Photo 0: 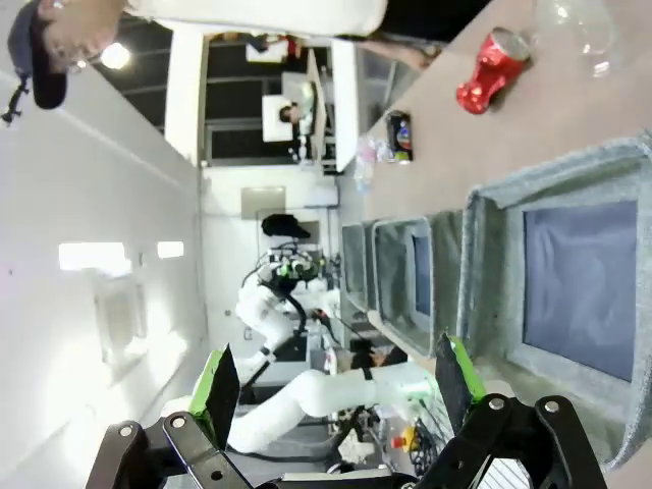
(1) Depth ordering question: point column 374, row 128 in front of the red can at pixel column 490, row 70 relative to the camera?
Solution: No
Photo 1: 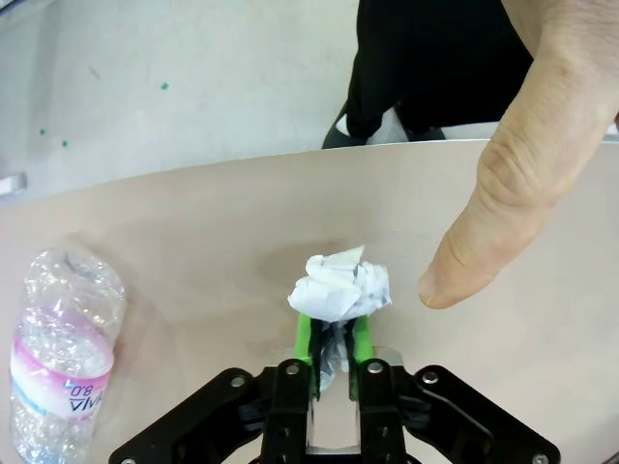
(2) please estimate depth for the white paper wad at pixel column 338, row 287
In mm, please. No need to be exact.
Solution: Approximately 128 mm.
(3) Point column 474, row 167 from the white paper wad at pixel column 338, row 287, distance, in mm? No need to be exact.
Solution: Just about 98 mm.
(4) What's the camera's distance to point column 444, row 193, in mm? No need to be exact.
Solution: It's roughly 166 mm from the lens.
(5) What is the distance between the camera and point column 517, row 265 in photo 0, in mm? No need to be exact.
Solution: About 409 mm from the camera.
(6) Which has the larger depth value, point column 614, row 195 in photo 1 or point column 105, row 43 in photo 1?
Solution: Point column 105, row 43 in photo 1 is further.
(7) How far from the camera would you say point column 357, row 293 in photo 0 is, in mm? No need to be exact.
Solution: That's 1128 mm.
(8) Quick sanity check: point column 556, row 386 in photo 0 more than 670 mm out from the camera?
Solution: No
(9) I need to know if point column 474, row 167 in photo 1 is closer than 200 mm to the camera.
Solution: Yes
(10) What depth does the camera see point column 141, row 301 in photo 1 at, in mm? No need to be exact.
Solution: It's roughly 164 mm from the lens.
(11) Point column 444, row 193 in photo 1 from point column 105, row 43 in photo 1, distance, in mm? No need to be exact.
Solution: Just about 1312 mm.
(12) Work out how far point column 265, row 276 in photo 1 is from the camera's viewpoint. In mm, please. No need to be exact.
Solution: Close to 165 mm.
